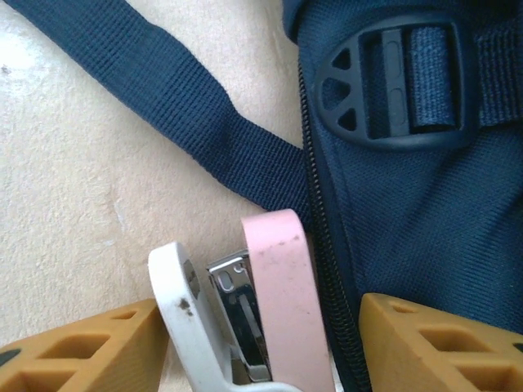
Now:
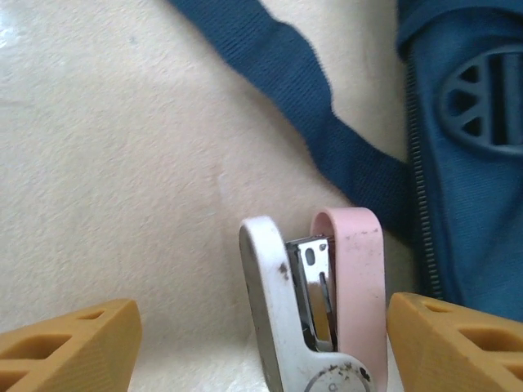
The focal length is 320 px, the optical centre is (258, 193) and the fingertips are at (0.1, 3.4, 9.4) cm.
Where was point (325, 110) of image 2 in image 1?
[223, 112]
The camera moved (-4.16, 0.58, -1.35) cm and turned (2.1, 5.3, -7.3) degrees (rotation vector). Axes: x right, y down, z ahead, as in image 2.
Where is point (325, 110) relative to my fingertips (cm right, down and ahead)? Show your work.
In image 1: (223, 112)
Lens distortion: small
Corrected for the turn = (223, 112) rotated by (-2.1, -5.3, 7.3) degrees = (203, 118)
Shift in x = 203 - 325 = -122 px
Pixels from centre = 203 - 258 = -55 px
Depth = (focal length * move right - pixels from centre * move ahead) / shift = (320 * (-4.16) - (-55) * (-1.35)) / (-122) = (-1331.2 - 74.25) / (-122) = -1405.45 / (-122) = 11.5 cm
Right of the camera = (x - centre x) * depth / focal length = (325 - 258) * 11.5 / 320 = 2.4 cm
Down from the camera = (y - centre y) * depth / focal length = (110 - 193) * 11.5 / 320 = -3.0 cm
From the fingertips = (right, down, depth) - fingertips = (2.4, -3.0, 11.5) - (0.1, 3.4, 9.4) = (2.3, -6.4, 2.1) cm
Would the fingertips close on that exact spot? no
